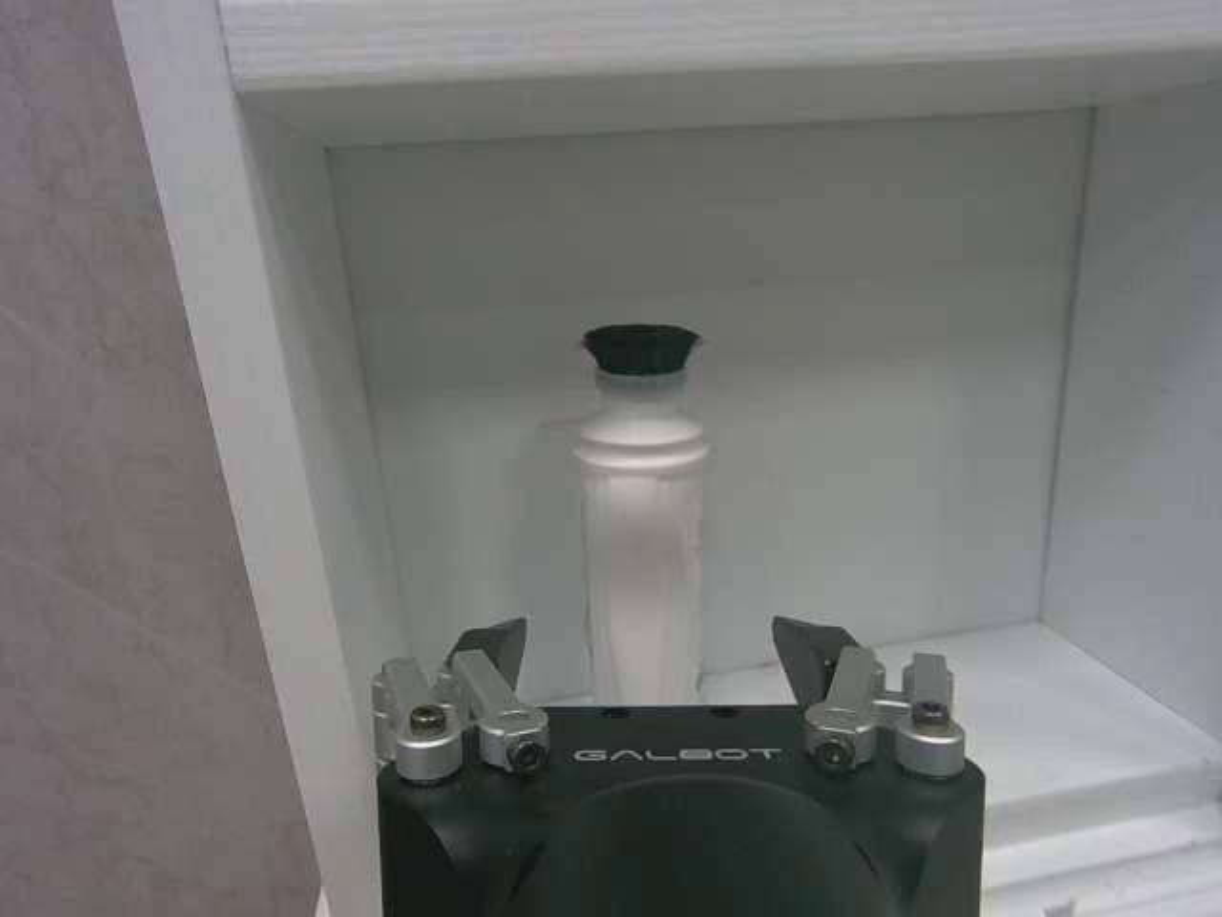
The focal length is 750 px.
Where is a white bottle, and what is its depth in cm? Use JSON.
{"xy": [642, 453], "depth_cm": 20.4}
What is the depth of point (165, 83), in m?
0.14
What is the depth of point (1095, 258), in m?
0.27
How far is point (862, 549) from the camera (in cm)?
30.1
